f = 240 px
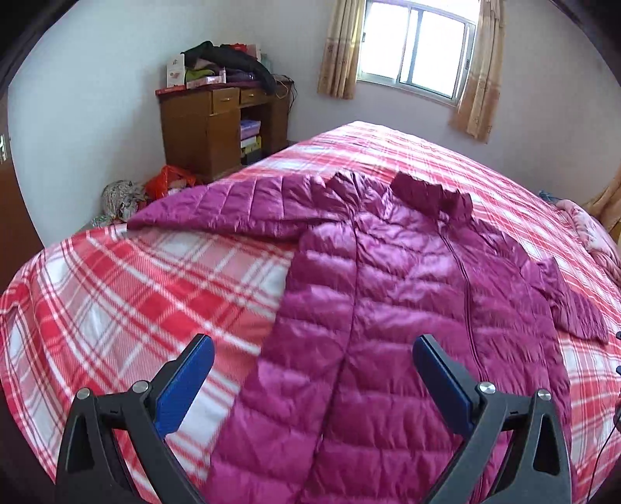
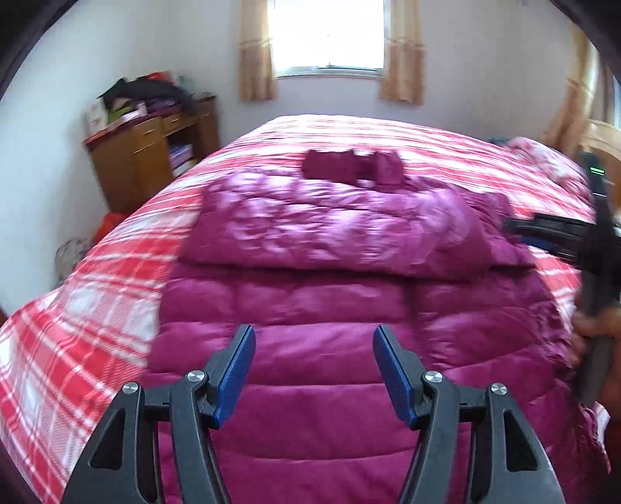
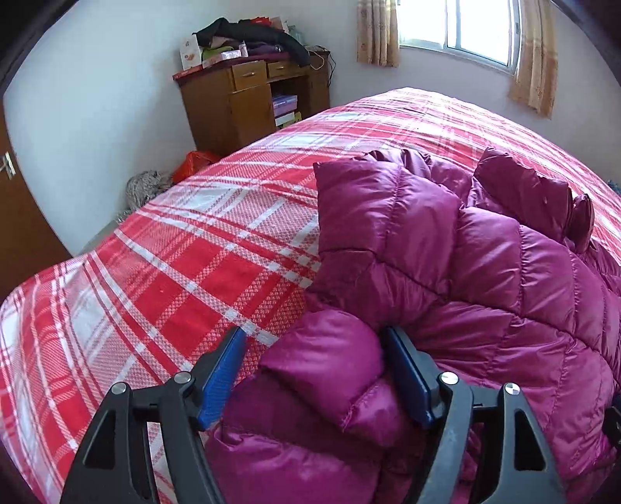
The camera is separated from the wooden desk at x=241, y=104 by 1114 millimeters.
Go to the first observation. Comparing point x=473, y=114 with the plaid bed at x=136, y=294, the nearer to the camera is the plaid bed at x=136, y=294.
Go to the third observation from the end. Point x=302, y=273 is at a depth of 249 millimeters.
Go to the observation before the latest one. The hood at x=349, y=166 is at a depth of 373 millimeters.
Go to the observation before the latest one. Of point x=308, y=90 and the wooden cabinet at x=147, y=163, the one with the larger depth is point x=308, y=90.
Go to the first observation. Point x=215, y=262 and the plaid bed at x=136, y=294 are 107 millimeters apart.
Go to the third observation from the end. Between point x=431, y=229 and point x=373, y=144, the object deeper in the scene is point x=373, y=144.
